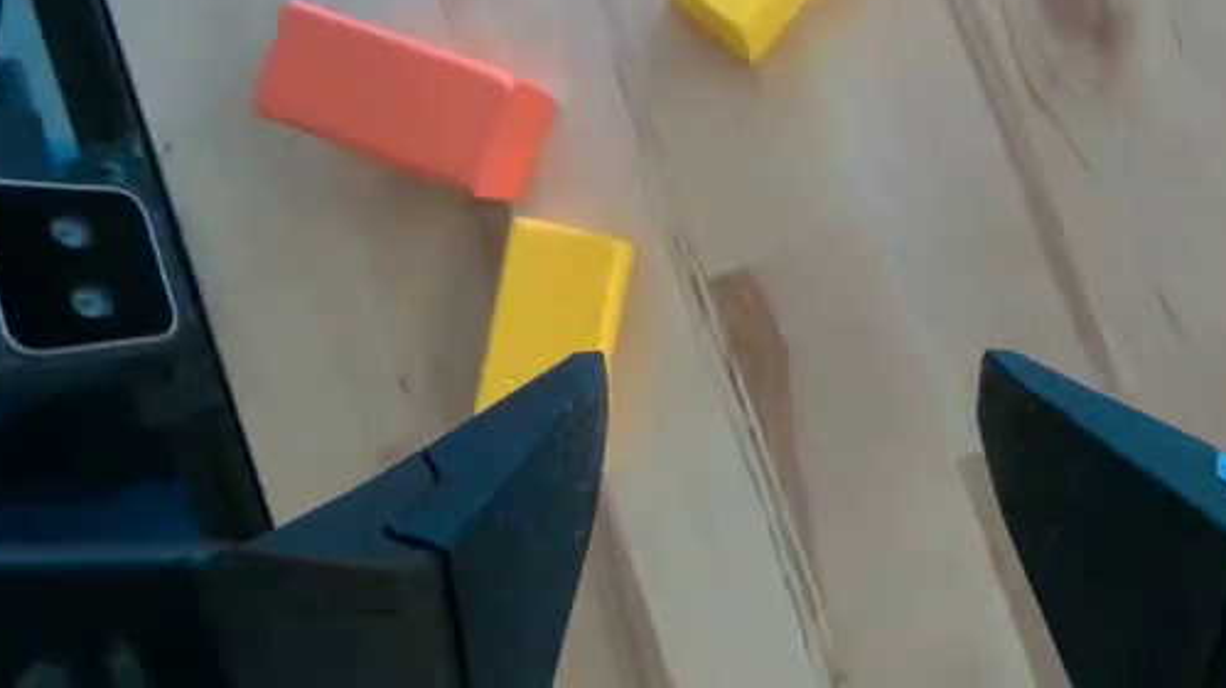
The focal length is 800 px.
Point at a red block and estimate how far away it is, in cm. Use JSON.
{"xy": [404, 97], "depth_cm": 18.3}
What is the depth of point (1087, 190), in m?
0.195
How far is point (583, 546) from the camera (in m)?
0.095
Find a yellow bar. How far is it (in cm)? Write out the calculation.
Location: (551, 305)
Edges: (494, 312), (617, 336)
Apparent span = sqrt((617 - 494)^2 + (336 - 312)^2) = 125 px
Actual span ≈ 3.1 cm
Distance = focal length * actual span / apparent span = 800 * 3.1 / 125 = 19.8 cm
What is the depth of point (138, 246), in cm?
20.5
